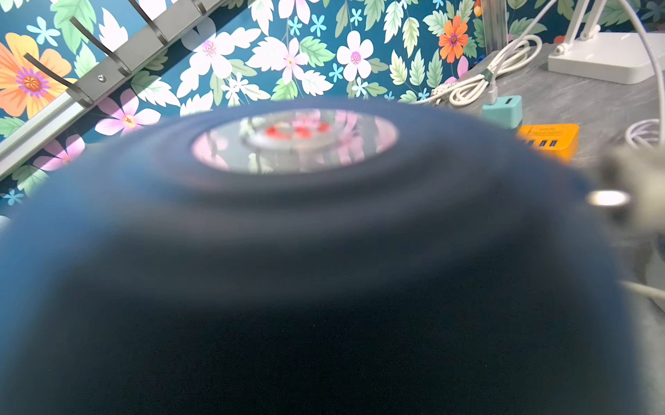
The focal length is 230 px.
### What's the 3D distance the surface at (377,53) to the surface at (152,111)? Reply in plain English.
About 46.7 centimeters, straight-line.

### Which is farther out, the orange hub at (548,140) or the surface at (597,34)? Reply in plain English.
The surface at (597,34) is further away.

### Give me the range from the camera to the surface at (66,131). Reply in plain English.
Around 38.5 centimeters.

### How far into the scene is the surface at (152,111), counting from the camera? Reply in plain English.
Around 41.6 centimeters.

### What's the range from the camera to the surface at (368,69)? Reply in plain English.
Looks like 52.3 centimeters.

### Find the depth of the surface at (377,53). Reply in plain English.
Depth: 51.9 centimeters.

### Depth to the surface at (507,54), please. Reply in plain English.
Looks like 46.9 centimeters.

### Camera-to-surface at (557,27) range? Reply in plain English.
Somewhere near 52.6 centimeters.

